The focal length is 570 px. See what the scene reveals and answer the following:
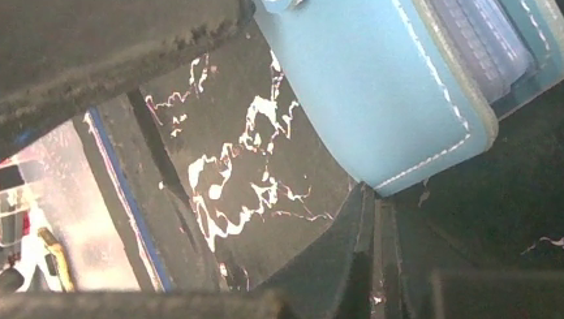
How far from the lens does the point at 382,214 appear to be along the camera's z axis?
123mm

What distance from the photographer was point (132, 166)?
1.197 ft

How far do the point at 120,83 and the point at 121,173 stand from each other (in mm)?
275

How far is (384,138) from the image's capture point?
10.9 centimetres

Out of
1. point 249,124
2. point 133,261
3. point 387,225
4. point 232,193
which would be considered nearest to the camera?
point 387,225

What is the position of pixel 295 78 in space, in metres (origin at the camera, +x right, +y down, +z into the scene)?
(0.003, -0.019, 0.135)

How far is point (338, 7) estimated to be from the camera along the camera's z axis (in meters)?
0.101

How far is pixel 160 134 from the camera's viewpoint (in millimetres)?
299

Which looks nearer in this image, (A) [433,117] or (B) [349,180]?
(A) [433,117]

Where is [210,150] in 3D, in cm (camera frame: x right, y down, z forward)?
(-2.9, -0.4, 25.2)

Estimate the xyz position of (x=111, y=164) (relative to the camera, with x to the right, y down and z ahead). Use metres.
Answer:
(-0.108, 0.002, 0.393)

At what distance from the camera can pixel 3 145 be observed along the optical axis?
0.386 ft

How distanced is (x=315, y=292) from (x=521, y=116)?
60 mm

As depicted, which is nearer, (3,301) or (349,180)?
(3,301)

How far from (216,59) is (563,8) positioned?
147 millimetres

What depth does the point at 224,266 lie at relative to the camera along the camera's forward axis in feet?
0.908

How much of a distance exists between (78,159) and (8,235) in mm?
533

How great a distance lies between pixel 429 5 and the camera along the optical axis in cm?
8.3

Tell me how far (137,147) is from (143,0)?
0.739 feet

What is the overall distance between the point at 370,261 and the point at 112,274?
1.379 ft

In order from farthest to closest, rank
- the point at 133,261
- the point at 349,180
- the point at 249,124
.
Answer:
1. the point at 133,261
2. the point at 249,124
3. the point at 349,180

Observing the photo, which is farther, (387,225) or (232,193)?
(232,193)

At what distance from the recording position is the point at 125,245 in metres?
0.424
